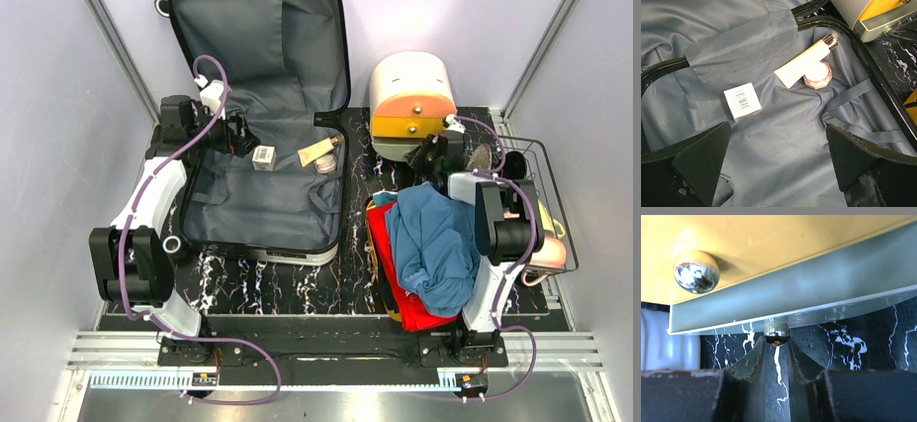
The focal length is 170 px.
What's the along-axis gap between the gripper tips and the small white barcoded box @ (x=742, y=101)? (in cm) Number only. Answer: 13.2
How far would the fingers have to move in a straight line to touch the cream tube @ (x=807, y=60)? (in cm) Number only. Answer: 25.0
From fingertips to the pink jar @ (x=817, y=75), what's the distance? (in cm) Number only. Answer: 26.1
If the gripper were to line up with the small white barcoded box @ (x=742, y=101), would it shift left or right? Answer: left
